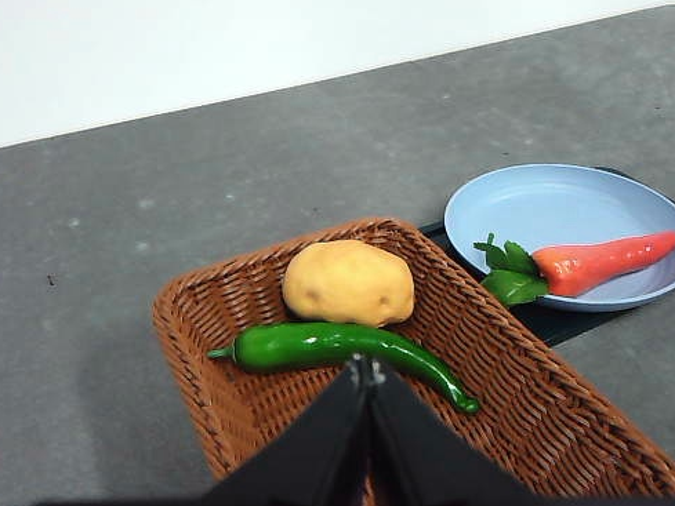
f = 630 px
[INFO] camera range to the point at (493, 32): 91.8 cm
[INFO] the point at (29, 439) / the wicker basket at (522, 389) distance: 30.4 cm
[INFO] the wicker basket at (522, 389) depth (from camera): 36.0 cm
[INFO] farther item, the point at (566, 386) vs the point at (101, 328): The point at (101, 328)
